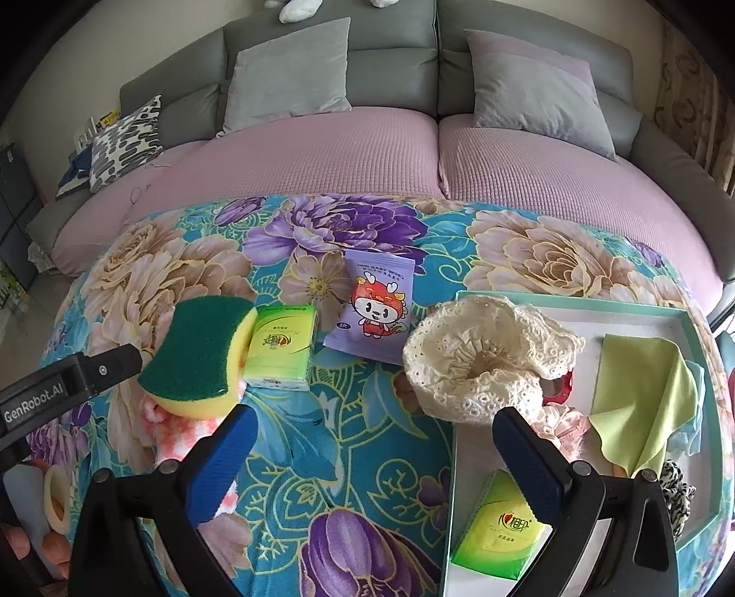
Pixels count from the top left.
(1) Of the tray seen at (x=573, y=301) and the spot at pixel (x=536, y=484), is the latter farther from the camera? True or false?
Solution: False.
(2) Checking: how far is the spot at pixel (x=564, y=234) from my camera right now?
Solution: Approximately 27.3 centimeters.
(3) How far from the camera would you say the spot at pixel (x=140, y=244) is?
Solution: Approximately 32.5 centimeters.
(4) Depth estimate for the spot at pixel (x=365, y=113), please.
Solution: Approximately 57.0 centimeters.
